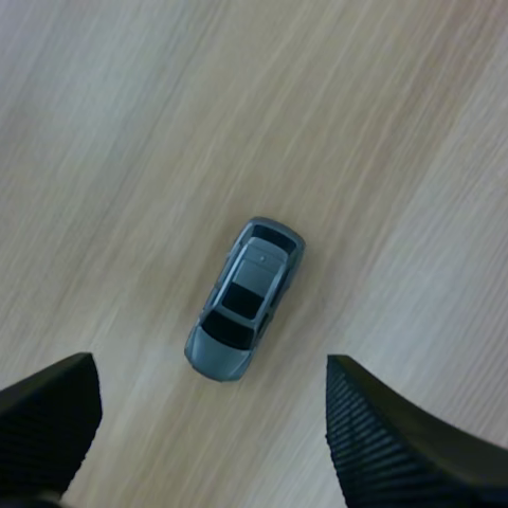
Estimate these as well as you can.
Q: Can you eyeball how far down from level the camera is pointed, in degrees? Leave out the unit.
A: 83
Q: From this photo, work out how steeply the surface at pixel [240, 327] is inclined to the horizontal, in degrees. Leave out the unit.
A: 17
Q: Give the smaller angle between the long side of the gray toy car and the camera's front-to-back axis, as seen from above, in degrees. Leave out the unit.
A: 25
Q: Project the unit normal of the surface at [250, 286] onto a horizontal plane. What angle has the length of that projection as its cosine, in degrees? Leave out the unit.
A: 84
